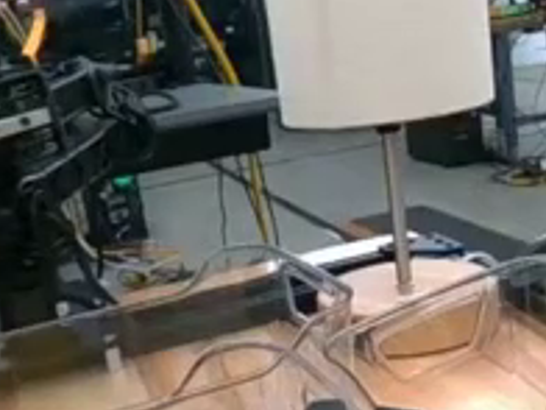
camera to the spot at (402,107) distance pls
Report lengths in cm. 62.0 cm
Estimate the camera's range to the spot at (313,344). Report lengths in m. 0.681 m
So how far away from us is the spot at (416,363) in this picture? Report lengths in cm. 64.6 cm
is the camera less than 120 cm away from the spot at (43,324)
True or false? True
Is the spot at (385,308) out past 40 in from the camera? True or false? False
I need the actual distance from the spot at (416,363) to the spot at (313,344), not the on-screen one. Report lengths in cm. 8.2 cm
